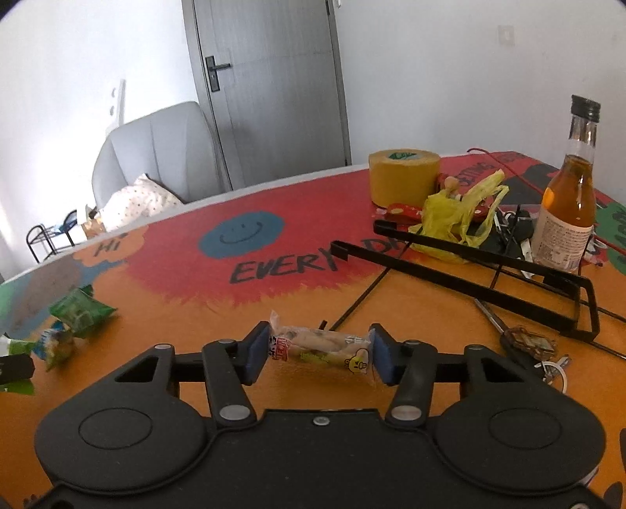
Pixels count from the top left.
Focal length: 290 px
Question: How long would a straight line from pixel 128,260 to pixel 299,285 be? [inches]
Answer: 9

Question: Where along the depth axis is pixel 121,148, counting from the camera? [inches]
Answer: 30

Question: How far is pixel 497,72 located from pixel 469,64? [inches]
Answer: 4

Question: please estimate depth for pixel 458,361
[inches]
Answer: 3

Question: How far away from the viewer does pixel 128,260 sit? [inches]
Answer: 12

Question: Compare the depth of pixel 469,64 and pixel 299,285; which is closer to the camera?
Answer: pixel 299,285

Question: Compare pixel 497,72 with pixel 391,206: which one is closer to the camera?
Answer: pixel 391,206

